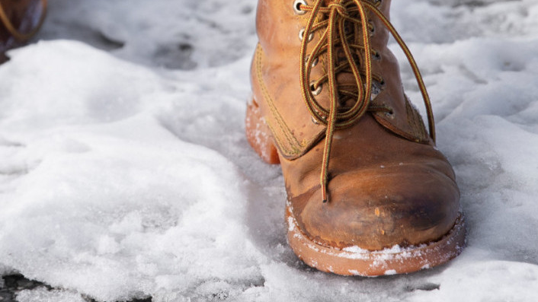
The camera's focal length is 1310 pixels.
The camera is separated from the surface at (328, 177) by 84.6 cm.
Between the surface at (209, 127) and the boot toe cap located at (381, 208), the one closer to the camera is the boot toe cap located at (381, 208).
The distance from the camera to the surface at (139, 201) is 90.1 cm.
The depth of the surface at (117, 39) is 115.6 cm.
